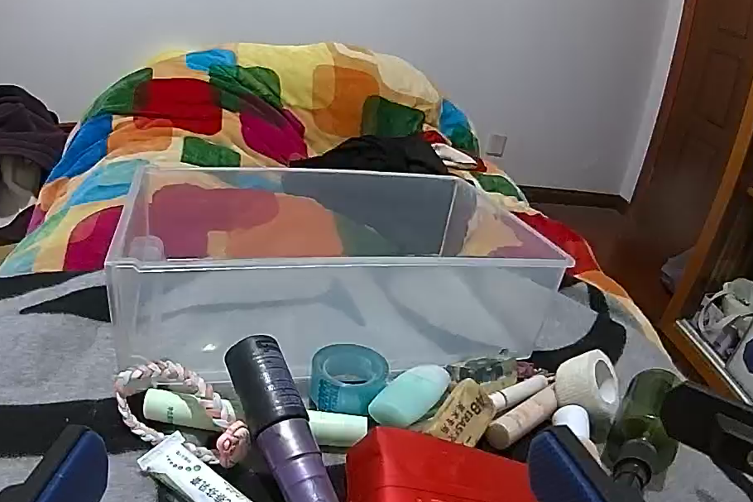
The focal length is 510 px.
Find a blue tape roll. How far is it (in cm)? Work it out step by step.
Position in the image: (348, 377)
Endpoints: (310, 374), (386, 384)
Apparent size = sqrt((386 - 310)^2 + (384 - 374)^2) = 77 px
Actual size: about 3.7 cm
Distance from the camera = focal length * actual size / apparent size = 510 * 3.7 / 77 = 24.5 cm
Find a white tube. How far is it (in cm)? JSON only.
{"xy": [169, 462], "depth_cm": 20.1}
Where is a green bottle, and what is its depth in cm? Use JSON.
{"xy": [642, 447], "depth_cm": 20.6}
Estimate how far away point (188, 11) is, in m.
1.523
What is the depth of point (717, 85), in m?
1.561
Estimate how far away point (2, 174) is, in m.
0.834
